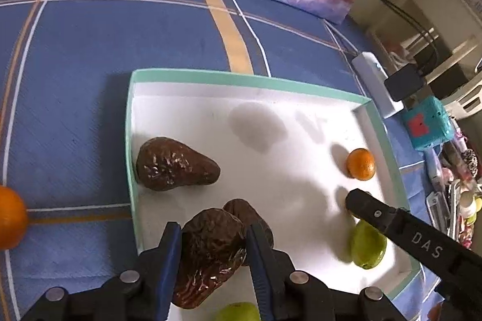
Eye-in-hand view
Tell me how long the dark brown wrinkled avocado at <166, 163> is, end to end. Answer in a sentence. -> That's around 1.9 inches.
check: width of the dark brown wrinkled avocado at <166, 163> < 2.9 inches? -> Yes
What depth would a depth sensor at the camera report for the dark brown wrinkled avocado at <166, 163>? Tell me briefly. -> 5.9 inches or so.
